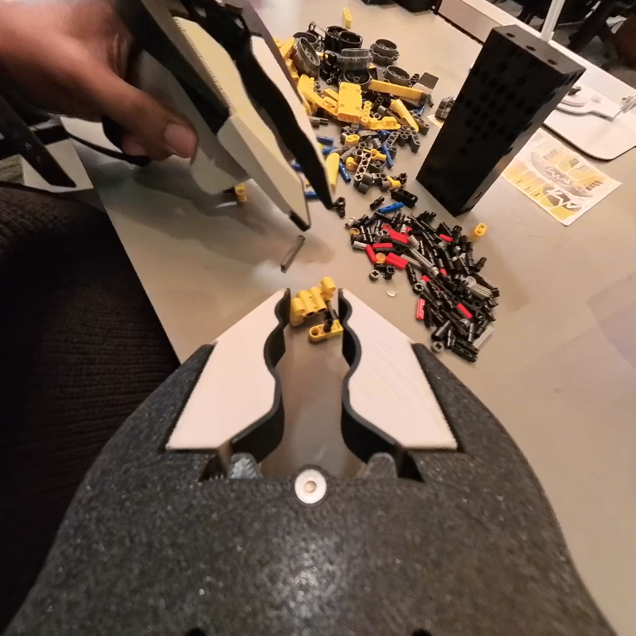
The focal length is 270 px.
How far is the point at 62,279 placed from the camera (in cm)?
15.4

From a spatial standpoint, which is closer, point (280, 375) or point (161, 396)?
point (161, 396)

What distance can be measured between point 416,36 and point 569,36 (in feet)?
10.821

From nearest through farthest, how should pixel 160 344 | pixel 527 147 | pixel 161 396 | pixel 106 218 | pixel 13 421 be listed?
pixel 161 396 → pixel 13 421 → pixel 160 344 → pixel 106 218 → pixel 527 147

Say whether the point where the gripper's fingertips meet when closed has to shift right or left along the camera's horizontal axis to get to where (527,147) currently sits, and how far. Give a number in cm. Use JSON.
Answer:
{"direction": "right", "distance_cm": 24.2}

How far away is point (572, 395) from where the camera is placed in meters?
0.180

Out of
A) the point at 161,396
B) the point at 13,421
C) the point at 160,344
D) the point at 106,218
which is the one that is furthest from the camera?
the point at 106,218

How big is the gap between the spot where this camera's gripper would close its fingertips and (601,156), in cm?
41.4

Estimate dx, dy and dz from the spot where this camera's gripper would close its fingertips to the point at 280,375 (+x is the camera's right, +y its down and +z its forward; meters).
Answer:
(-0.023, 0.049, 0.008)

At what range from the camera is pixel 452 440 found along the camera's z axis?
2.54 inches

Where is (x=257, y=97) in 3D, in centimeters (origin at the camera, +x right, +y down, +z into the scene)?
(-3.7, -13.5, 16.3)

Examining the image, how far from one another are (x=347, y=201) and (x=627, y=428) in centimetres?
25.5

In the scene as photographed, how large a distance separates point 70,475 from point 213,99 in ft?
0.593

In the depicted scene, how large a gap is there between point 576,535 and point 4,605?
0.259 meters

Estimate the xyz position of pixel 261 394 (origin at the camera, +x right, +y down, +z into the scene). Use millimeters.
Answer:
(-16, 22, 76)

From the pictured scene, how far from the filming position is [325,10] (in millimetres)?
400

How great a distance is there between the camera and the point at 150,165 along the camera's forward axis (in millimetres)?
220

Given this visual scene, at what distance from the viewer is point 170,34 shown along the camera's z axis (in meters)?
0.108

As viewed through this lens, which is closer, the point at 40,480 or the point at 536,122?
the point at 40,480

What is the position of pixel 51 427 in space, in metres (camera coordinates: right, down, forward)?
(-0.121, 0.050, 0.121)

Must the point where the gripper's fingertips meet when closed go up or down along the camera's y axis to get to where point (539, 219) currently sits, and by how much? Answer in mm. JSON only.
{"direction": "up", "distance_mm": 81}

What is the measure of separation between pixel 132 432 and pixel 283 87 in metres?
0.196

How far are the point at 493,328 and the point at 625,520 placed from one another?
124 millimetres

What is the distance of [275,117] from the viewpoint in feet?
0.556

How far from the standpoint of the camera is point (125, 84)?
0.136 m

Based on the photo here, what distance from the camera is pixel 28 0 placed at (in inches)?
5.26

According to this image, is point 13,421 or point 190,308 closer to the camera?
point 13,421
